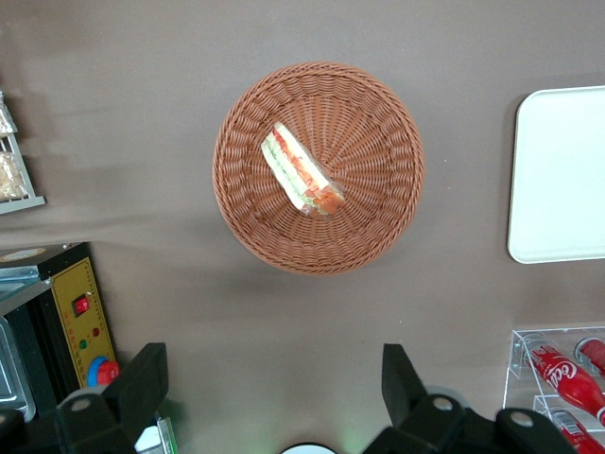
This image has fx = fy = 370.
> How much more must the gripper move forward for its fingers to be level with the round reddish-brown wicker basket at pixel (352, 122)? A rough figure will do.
Around 0.40m forward.
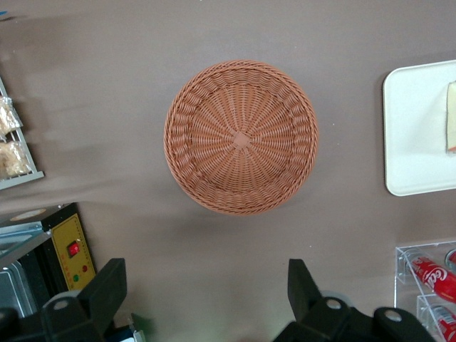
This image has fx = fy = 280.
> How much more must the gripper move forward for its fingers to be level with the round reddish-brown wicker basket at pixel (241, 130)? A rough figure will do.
Around 0.42m forward.
